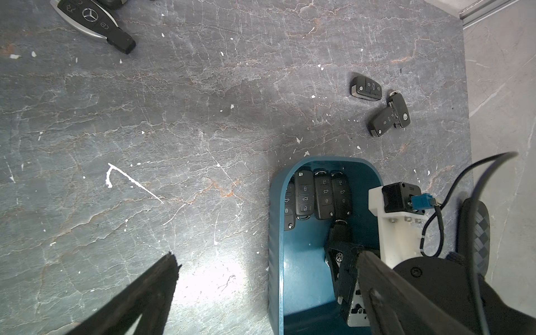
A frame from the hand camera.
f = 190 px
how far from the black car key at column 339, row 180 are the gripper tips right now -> 231 millimeters
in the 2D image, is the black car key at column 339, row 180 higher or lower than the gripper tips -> higher
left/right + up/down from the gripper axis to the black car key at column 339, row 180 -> 114 millimeters right and 72 millimeters down
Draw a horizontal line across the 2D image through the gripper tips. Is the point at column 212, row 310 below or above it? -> below
